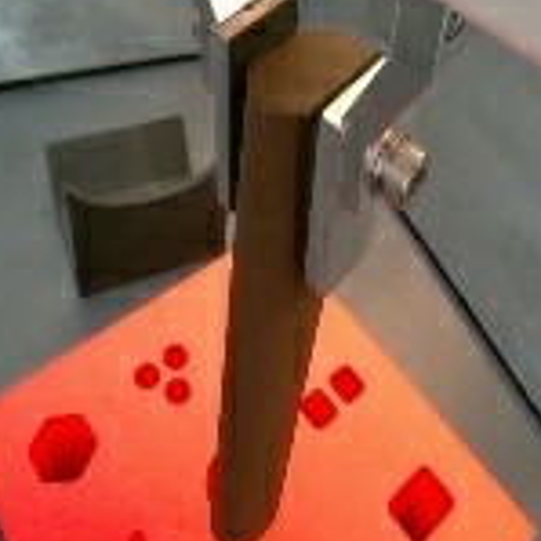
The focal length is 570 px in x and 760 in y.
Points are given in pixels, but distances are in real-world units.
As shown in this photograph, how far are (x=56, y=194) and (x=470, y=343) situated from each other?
13.48 inches

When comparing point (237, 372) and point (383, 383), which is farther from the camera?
point (383, 383)

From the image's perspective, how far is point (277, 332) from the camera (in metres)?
0.166

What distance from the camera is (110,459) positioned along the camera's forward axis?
11.63 inches

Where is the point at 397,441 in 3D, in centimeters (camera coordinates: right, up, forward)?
(7.4, -7.4, 32.7)

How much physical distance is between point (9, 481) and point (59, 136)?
30.9 cm

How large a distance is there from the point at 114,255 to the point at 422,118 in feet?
0.987

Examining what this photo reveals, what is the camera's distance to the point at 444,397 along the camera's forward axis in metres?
0.413

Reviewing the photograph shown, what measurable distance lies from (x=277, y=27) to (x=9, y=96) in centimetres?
50.3

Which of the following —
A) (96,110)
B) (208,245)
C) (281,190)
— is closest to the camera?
(281,190)

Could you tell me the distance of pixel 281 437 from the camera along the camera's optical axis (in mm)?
186

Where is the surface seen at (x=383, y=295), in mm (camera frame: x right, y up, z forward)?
(91, -16, 465)

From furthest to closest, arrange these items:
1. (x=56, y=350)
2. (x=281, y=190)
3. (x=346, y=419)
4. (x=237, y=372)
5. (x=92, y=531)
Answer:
(x=56, y=350)
(x=346, y=419)
(x=92, y=531)
(x=237, y=372)
(x=281, y=190)

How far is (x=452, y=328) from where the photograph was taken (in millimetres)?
453

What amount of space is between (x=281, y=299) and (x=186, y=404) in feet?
0.580

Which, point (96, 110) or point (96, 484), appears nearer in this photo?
point (96, 484)

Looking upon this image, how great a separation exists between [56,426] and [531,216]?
371 millimetres

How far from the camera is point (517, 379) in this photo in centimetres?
42.8

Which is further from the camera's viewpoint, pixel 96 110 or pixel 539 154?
pixel 96 110

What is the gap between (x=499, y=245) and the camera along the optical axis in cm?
46.5

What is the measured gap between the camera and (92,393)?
0.317 metres

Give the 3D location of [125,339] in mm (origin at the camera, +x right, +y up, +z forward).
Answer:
(-88, -32, 342)

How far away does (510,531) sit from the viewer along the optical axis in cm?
30.4
